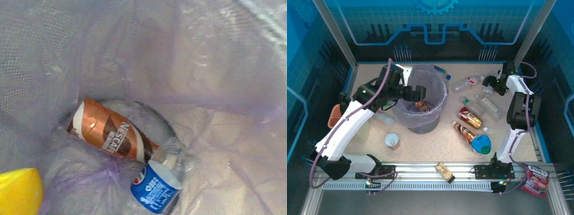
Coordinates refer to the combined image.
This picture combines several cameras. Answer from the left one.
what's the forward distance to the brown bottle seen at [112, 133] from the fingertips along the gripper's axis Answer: Counting only the direction the gripper points, the brown bottle seen at [112, 133] is ahead of the jaw tips by 8.4 in.
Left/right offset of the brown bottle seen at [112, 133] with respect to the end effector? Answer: Compared with the fingertips, the brown bottle seen at [112, 133] sits off to the side by 3.0 in left.
